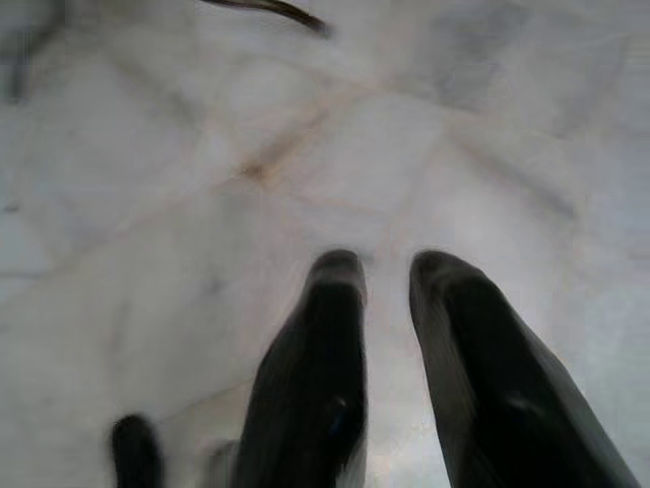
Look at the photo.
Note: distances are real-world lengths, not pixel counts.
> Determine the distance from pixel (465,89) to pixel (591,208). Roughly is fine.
The direct distance between pixel (465,89) and pixel (591,208) works out to 0.31m.
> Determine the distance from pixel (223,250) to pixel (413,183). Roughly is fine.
The direct distance between pixel (223,250) and pixel (413,183) works out to 0.35m.
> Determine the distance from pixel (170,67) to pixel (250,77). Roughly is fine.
The direct distance between pixel (170,67) and pixel (250,77) works out to 0.17m.
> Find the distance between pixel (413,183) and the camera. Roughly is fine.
In camera coordinates, pixel (413,183) has a depth of 0.73m.
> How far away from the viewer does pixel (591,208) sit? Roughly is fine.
The camera sees pixel (591,208) at a depth of 0.71m.
